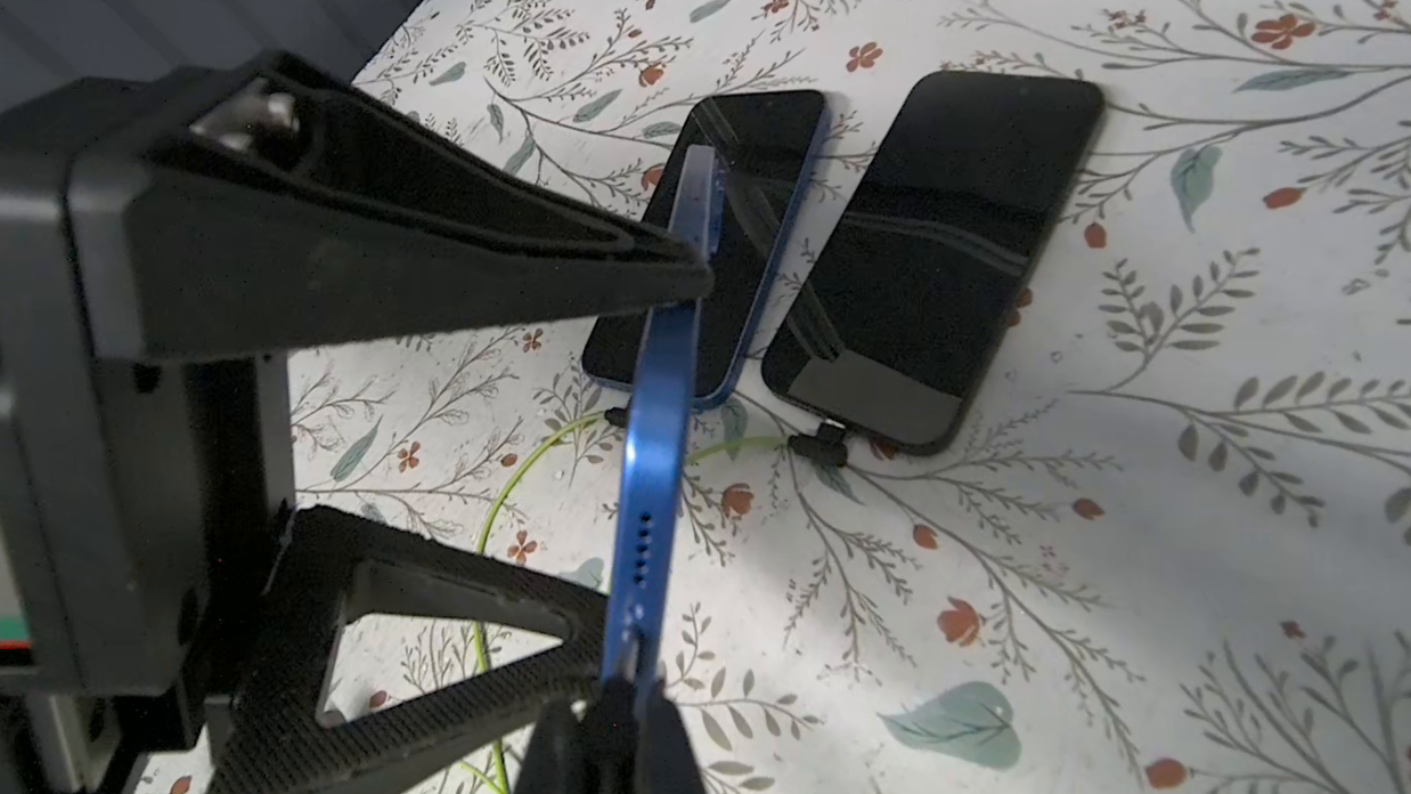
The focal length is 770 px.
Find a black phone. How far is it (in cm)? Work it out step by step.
Pixel: (899, 310)
Edge pixels: (845, 423), (1019, 76)
Apparent size = √((1019 - 845)² + (423 - 76)²) = 388 px
Physical size ≈ 14.8 cm
Distance = focal length × physical size / apparent size = 770 × 14.8 / 388 = 29.4 cm
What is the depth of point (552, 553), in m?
0.287
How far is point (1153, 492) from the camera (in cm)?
21.0
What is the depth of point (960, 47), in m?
0.329
